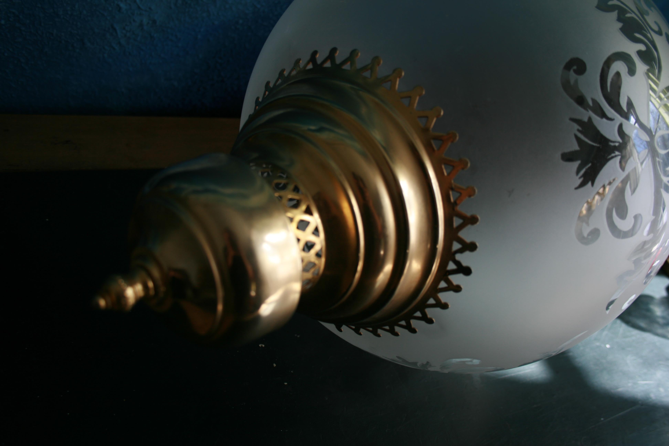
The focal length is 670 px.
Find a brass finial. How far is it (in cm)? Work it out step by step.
Location: (124, 291)
Endpoints: (93, 305), (151, 279)
Size in pixels = sqrt((151 - 93)**2 + (305 - 279)**2) = 64 px
True size ~ 2.3 cm
Depth = focal length * true size / size in pixels = 670 * 2.3 / 64 = 24.1 cm
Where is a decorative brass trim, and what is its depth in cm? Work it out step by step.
Location: (436, 162)
Endpoints: (356, 50), (448, 305)
Size in pixels = sqrt((448 - 356)**2 + (305 - 50)**2) = 271 px
True size ~ 12.0 cm
Depth = focal length * true size / size in pixels = 670 * 12.0 / 271 = 29.7 cm
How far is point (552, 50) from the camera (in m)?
0.296
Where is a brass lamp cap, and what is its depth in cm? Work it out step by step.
Location: (210, 254)
Endpoints: (156, 176), (264, 332)
Size in pixels = sqrt((264 - 156)**2 + (332 - 176)**2) = 190 px
True size ~ 7.0 cm
Depth = focal length * true size / size in pixels = 670 * 7.0 / 190 = 24.7 cm
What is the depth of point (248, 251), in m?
0.243
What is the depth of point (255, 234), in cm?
24.5
